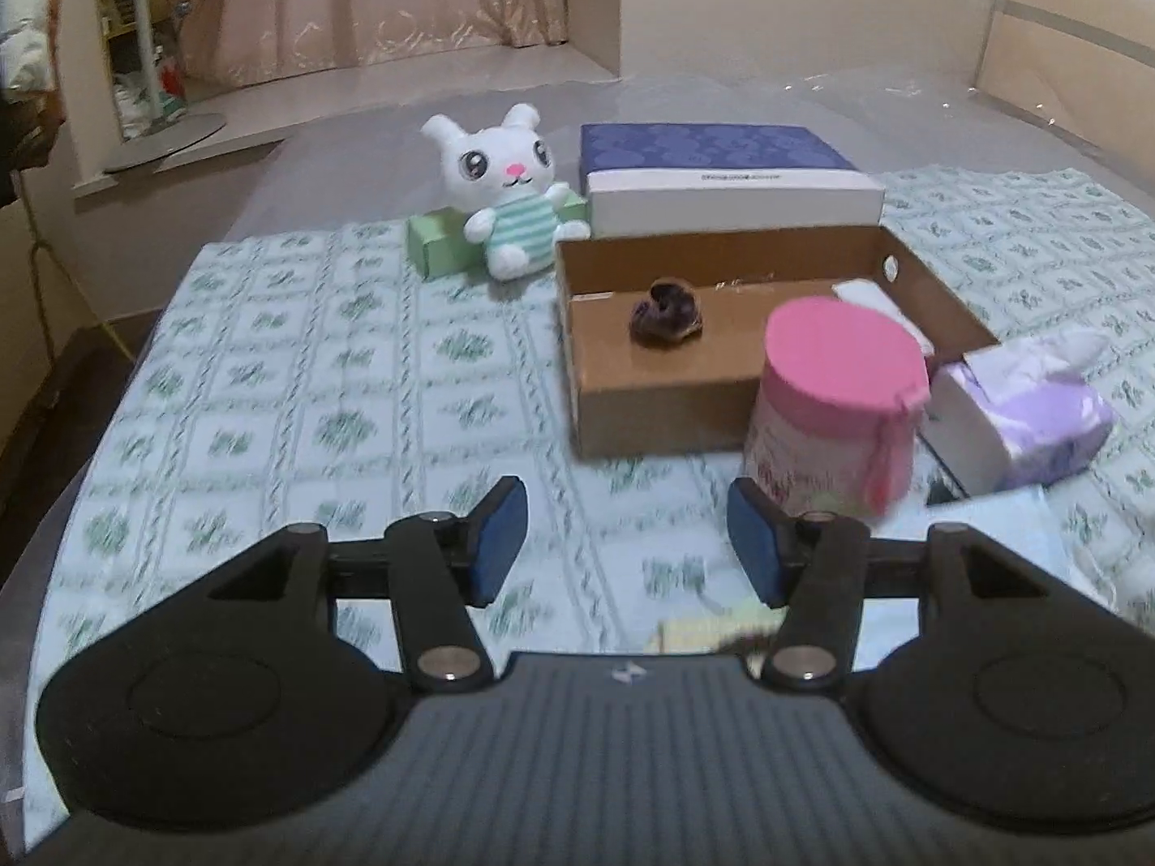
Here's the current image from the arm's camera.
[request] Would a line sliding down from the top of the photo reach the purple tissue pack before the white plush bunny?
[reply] no
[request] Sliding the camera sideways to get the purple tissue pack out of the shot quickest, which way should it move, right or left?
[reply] left
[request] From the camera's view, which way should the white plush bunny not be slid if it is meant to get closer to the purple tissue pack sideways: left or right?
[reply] left
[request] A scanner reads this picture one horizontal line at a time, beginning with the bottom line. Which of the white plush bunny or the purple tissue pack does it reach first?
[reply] the purple tissue pack
